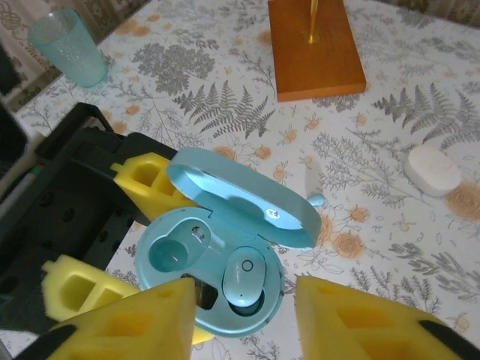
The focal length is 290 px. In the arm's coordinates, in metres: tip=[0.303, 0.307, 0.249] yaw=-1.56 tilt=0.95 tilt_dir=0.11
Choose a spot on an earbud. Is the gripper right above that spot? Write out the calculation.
Earbud: pixel (244, 275)
Spot straight below the gripper: (250, 296)
Error right in the image ≈ -0.002 m
Error up in the image ≈ 0.007 m
Image right, in the arm's axes = (cos(yaw), sin(yaw)) = (cos(-1.56), sin(-1.56)) = (0.011, -1.000)
Image up, in the arm's axes = (-sin(yaw), cos(yaw)) = (1.000, 0.011)
Move = error right × image right + error up × image up = -0.002 × (0.011, -1.000) + 0.007 × (1.000, 0.011) = (0.007, 0.002) m
New position = tip + move = (0.303, 0.307) + (0.007, 0.002) = (0.310, 0.309) m
Distance to move = √(0.007² + 0.002²) = 0.007 m
Lined up (within 0.02 m)? 0.007 < 0.02, so yes
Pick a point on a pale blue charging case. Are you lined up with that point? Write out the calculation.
Pale blue charging case: pixel (249, 210)
Spot straight below the gripper: (250, 296)
Error right in the image ≈ 0.000 m
Error up in the image ≈ 0.034 m
Image right, in the arm's axes = (cos(yaw), sin(yaw)) = (cos(-1.56), sin(-1.56)) = (0.011, -1.000)
Image up, in the arm's axes = (-sin(yaw), cos(yaw)) = (1.000, 0.011)
Move = error right × image right + error up × image up = 0.000 × (0.011, -1.000) + 0.034 × (1.000, 0.011) = (0.034, 0.000) m
New position = tip + move = (0.303, 0.307) + (0.034, 0.000) = (0.337, 0.307) m
Distance to move = √(0.034² + 0.000²) = 0.034 m
Lined up (within 0.02 m)? 0.034 ≥ 0.02, so no
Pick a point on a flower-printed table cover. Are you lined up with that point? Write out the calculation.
Flower-printed table cover: pixel (190, 82)
Spot straight below the gripper: (250, 296)
Error right in the image ≈ -0.110 m
Error up in the image ≈ 0.347 m
Image right, in the arm's axes = (cos(yaw), sin(yaw)) = (cos(-1.56), sin(-1.56)) = (0.011, -1.000)
Image up, in the arm's axes = (-sin(yaw), cos(yaw)) = (1.000, 0.011)
Move = error right × image right + error up × image up = -0.110 × (0.011, -1.000) + 0.347 × (1.000, 0.011) = (0.346, 0.114) m
New position = tip + move = (0.303, 0.307) + (0.346, 0.114) = (0.649, 0.421) m
Distance to move = √(0.346² + 0.114²) = 0.364 m
Lined up (within 0.02 m)? 0.364 ≥ 0.02, so no
